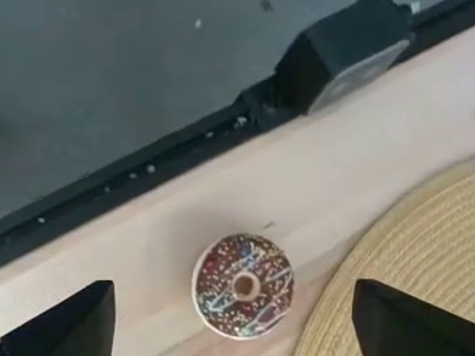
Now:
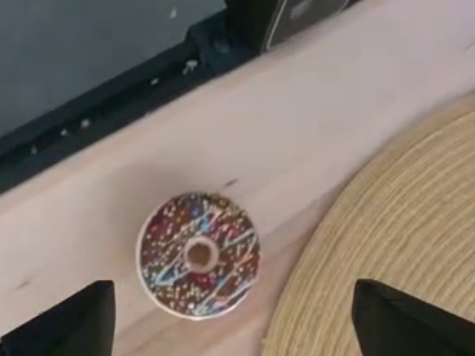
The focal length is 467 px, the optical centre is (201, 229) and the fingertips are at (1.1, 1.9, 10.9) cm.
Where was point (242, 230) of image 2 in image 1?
[281, 268]
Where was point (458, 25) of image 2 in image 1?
[471, 94]
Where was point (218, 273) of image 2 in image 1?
[260, 303]
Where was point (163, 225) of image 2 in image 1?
[217, 262]
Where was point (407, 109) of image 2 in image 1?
[422, 167]
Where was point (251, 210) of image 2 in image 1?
[286, 249]
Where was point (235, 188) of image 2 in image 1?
[273, 230]
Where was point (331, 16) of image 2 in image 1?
[364, 85]
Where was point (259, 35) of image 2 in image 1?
[303, 104]
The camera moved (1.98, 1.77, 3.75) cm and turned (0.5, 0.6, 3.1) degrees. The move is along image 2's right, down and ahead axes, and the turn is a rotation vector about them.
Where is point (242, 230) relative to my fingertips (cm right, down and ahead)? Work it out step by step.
In image 1: (281, 268)
Lens distortion: small
Without the rotation = (281, 268) rotated by (-0.5, -0.6, -3.1) degrees = (278, 268)
Disparity in y = 268 - 230 = 38 px
Pixels from centre = 268 - 229 = 39 px
Depth = (focal length × move down - pixels from centre × move ahead) / disparity = (467 × 1.77 - 39 × 3.75) / 38 = (826.59 - 146.25) / 38 = 680.34 / 38 = 17.9 cm
Right of the camera = (x - centre x) × depth / focal length = (242 - 201) × 17.9 / 467 = 1.6 cm
Down from the camera = (y - centre y) × depth / focal length = (230 - 229) × 17.9 / 467 = 0.0 cm
From the fingertips = (right, down, depth) - fingertips = (1.6, 0.0, 17.9) - (1.1, 1.9, 10.9) = (0.5, -1.9, 7.0) cm
Between the fingers? no
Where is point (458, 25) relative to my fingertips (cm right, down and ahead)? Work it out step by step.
In image 1: (471, 94)
Lens distortion: small
Without the rotation = (471, 94) rotated by (-0.5, -0.6, -3.1) degrees = (456, 85)
Disparity in y = 85 - 25 = 60 px
Pixels from centre = 85 - 229 = -144 px
Depth = (focal length × move down - pixels from centre × move ahead) / disparity = (467 × 1.77 - (-144) × 3.75) / 60 = (826.59 - (-540)) / 60 = 1366.59 / 60 = 22.8 cm
Right of the camera ≈ 12.7 cm
Down from the camera ≈ -10.1 cm
From the fingertips = (right, down, depth) - fingertips = (12.7, -10.1, 22.8) - (1.1, 1.9, 10.9) = (11.6, -12.0, 11.9) cm
Between the fingers? no
